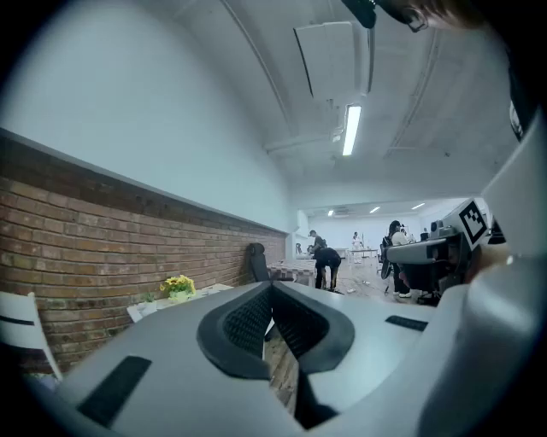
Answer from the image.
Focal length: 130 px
- greater camera distance (the point at (252, 235), the point at (328, 225)): The point at (328, 225).
- dist the point at (203, 131) to the point at (368, 253): 6.09 metres.
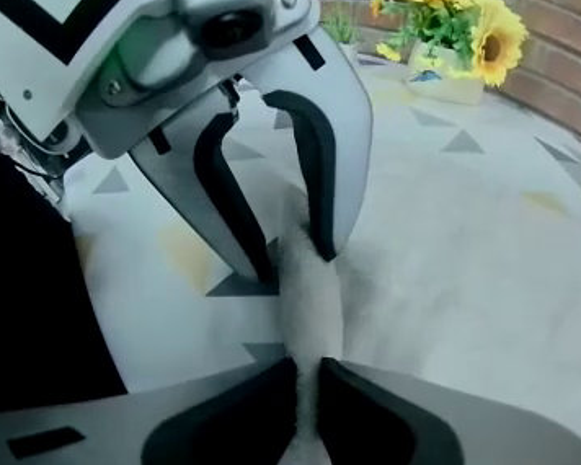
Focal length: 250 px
- greater camera distance (the point at (137, 87), the point at (270, 126)): The point at (270, 126).
- dist the point at (436, 90) to the point at (137, 87): 0.39 metres.
